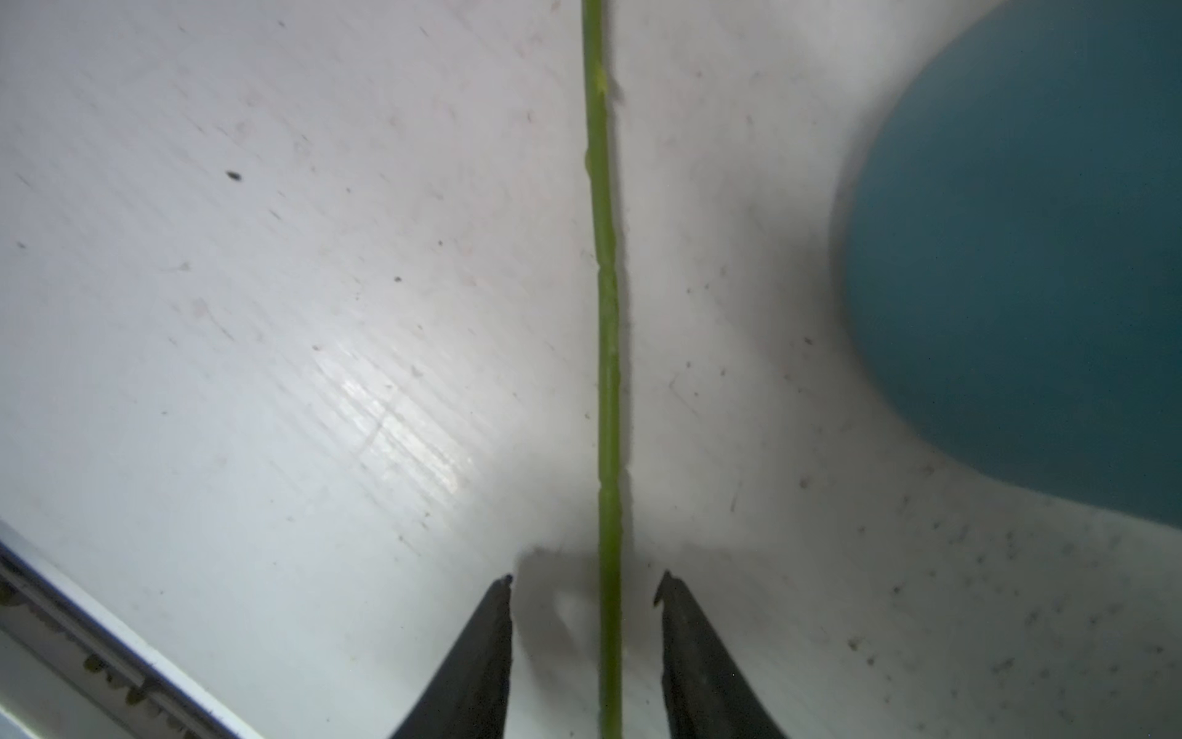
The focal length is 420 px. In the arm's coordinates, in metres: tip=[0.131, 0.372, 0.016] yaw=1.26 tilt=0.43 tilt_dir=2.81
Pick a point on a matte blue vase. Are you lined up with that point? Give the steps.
Matte blue vase: at (1016, 242)
Going straight down, the gripper lands at: (584, 578)
Error right in the picture: about 0.063 m
Error up in the picture: about 0.068 m
Picture right, in the arm's axes = (cos(yaw), sin(yaw)) = (cos(1.26), sin(1.26)) = (0.306, 0.952)
Picture up, in the arm's axes = (-sin(yaw), cos(yaw)) = (-0.952, 0.306)
Move = error right * picture right + error up * picture up = 0.063 * (0.306, 0.952) + 0.068 * (-0.952, 0.306) = (-0.045, 0.081) m
Goal = tip + move = (0.131, 0.372) + (-0.045, 0.081) = (0.086, 0.453) m
Length of the move = sqrt((-0.045)^2 + 0.081^2) = 0.093 m
Lined up (within 0.02 m)? 0.093 >= 0.02, so no
